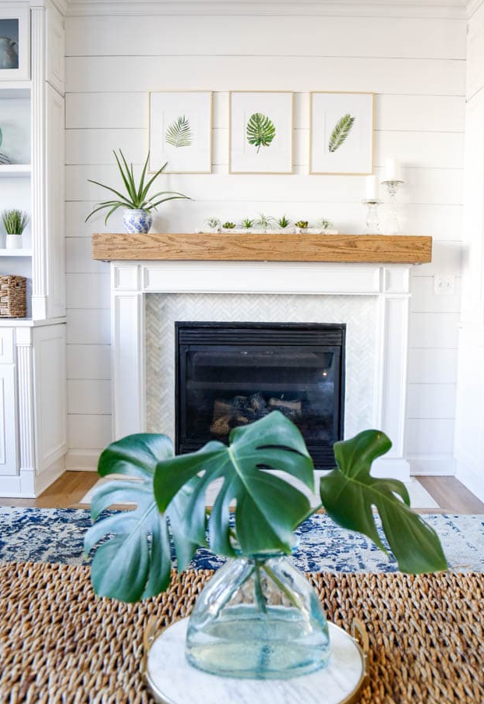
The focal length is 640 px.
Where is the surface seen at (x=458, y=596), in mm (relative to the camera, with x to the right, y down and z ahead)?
(410, 463, 1197)

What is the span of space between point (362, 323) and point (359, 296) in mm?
149

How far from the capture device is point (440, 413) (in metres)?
3.55

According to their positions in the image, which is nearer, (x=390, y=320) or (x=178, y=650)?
(x=178, y=650)

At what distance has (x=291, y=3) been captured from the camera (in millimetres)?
3390

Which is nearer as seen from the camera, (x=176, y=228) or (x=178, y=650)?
(x=178, y=650)

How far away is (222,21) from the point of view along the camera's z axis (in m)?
3.43

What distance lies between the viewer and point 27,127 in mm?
3494

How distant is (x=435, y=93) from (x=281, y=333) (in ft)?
5.00

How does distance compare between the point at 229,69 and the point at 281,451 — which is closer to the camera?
the point at 281,451

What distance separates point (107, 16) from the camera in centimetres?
345

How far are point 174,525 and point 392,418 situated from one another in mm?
2553

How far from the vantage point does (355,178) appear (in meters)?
3.46

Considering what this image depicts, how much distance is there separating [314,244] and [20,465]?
5.89 feet

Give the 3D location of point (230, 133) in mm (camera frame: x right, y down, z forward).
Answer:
(-62, -1171, 3464)

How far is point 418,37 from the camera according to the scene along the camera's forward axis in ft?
11.2

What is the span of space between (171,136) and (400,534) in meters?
2.96

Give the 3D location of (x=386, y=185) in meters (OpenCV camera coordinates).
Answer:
(0.77, -0.88, 3.42)

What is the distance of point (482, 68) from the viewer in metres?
3.22

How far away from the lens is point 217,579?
1.00 m

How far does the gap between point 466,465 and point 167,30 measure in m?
2.81
